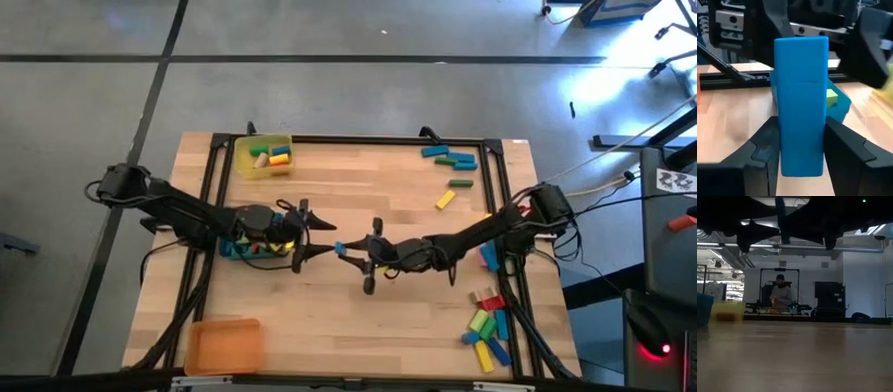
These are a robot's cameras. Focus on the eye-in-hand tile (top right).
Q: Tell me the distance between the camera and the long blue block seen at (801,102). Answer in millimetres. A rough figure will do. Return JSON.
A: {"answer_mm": 94}
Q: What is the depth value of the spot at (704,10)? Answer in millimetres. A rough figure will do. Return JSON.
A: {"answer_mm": 1560}
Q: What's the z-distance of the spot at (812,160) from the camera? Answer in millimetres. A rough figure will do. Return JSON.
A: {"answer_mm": 104}
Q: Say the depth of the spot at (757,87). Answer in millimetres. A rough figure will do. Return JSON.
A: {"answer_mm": 509}
